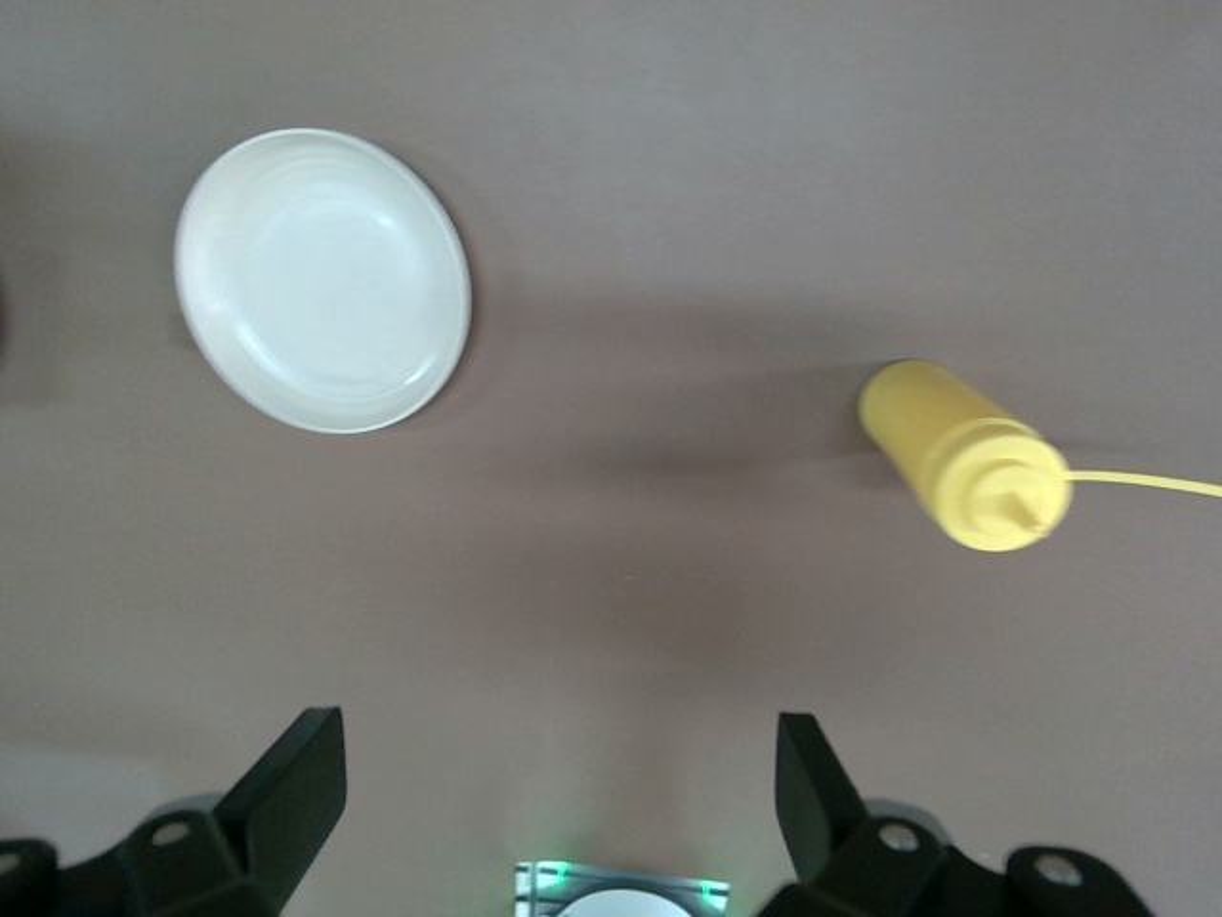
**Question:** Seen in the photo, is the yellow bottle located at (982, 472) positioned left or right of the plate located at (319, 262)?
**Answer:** right

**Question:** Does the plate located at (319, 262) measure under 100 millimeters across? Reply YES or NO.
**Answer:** NO.

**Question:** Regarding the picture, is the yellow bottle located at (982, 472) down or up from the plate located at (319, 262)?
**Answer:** down

